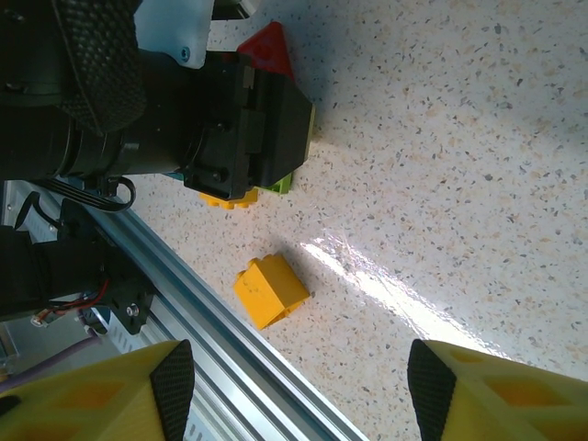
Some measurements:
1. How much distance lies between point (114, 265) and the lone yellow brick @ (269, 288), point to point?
approximately 24.0 cm
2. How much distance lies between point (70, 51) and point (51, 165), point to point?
approximately 5.7 cm
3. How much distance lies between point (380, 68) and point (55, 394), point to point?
approximately 21.8 cm
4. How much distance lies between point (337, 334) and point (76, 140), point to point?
approximately 19.8 cm
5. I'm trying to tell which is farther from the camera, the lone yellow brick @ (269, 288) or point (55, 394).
the lone yellow brick @ (269, 288)
